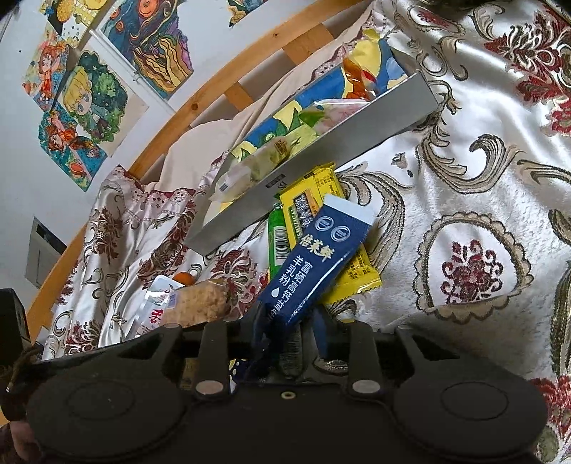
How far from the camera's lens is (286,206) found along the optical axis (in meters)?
0.213

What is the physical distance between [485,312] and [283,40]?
0.663m

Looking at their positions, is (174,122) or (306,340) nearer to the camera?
(306,340)

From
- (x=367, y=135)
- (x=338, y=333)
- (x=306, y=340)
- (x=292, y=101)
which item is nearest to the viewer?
(x=338, y=333)

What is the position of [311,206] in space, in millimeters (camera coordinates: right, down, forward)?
(17, -30, 197)

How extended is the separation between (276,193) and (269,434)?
0.239 metres

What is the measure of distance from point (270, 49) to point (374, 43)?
1.062 feet

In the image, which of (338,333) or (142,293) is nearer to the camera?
(338,333)

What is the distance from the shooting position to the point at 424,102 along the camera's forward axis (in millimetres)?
171

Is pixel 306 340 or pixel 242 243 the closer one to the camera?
pixel 306 340

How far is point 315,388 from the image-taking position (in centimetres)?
5.7

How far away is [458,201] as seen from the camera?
0.133 metres

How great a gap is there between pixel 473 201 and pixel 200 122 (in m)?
0.698

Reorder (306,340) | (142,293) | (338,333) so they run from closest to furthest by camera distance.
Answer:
1. (338,333)
2. (306,340)
3. (142,293)

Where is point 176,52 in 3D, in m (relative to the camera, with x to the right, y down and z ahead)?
(-0.313, -0.543, 0.550)

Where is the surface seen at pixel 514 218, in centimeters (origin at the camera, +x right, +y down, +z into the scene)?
(11.4, -1.4, 9.9)

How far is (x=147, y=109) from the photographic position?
2.165 ft

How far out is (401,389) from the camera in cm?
5.2

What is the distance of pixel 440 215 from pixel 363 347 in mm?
103

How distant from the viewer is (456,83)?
0.619 ft

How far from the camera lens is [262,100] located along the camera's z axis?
0.518 m

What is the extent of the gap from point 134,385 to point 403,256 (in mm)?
144

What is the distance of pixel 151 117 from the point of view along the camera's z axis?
2.229 feet
